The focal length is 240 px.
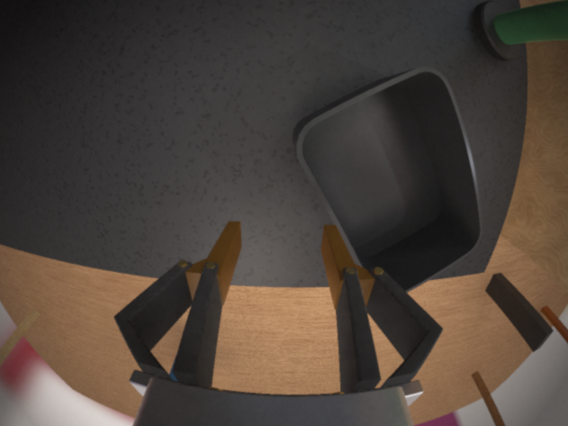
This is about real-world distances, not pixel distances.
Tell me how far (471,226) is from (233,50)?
319 mm

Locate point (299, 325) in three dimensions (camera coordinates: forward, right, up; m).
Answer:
(1.231, 0.086, -0.630)

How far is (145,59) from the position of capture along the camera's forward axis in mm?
200

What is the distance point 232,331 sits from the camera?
126.1cm

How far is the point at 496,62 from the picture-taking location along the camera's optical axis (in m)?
0.19

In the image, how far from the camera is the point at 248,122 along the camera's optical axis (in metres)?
0.23

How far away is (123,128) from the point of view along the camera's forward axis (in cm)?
23.2

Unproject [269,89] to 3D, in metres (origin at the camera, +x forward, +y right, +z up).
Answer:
(0.221, -0.015, 0.126)

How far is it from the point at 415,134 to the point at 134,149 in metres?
0.33

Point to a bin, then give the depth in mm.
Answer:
(396,175), 254 mm

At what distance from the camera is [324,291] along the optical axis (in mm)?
1126

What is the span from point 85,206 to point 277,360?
151.8 centimetres

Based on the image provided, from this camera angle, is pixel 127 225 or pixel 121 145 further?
pixel 127 225

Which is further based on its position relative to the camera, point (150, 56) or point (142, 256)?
point (142, 256)

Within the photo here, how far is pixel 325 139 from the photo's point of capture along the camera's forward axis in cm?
23.9

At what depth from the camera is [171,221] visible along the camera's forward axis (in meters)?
0.28

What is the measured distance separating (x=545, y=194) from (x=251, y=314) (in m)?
1.32
